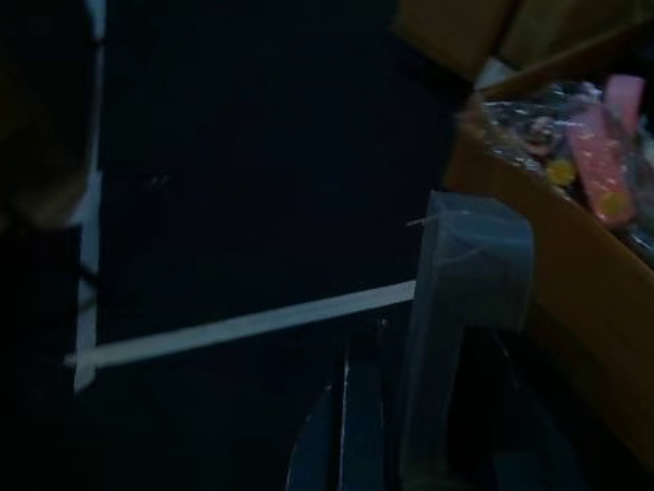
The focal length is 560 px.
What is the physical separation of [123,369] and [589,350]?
0.649 meters

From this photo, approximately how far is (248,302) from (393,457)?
838 millimetres

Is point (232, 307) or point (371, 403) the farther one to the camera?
point (232, 307)

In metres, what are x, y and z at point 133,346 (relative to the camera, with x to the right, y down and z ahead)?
(-0.288, 0.151, 0.867)

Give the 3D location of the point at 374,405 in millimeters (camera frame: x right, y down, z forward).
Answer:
(6, 21, 74)

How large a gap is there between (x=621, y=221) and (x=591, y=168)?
6.5cm

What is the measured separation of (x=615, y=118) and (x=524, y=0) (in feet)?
1.492

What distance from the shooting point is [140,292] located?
3.023 ft

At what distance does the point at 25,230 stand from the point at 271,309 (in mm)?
363

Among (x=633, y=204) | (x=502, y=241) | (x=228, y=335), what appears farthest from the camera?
(x=228, y=335)

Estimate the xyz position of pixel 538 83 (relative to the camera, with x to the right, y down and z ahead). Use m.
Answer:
(0.273, -0.209, 0.710)

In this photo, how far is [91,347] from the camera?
871mm

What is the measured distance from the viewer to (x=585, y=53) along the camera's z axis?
72.7 centimetres

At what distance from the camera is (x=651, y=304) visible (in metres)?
0.551

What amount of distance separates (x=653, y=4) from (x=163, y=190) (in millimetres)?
910

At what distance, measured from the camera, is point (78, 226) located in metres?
1.008

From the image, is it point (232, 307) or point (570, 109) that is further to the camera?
point (232, 307)

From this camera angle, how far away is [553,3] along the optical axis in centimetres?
90.3

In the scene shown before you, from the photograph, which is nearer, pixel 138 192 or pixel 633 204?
pixel 633 204

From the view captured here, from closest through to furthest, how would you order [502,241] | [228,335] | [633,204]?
[502,241]
[633,204]
[228,335]

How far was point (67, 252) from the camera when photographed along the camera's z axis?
97.5cm

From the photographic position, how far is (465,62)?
105.7 centimetres

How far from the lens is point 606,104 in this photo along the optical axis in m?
0.609
